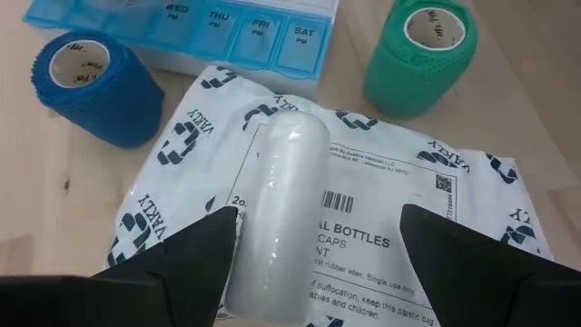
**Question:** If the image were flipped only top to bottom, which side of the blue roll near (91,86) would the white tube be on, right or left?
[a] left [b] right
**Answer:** b

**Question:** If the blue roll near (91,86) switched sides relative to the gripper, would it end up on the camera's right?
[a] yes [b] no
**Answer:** a

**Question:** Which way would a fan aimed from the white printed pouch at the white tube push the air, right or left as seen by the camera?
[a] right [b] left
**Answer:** b

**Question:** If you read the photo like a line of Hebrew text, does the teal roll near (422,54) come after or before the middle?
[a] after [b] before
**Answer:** b

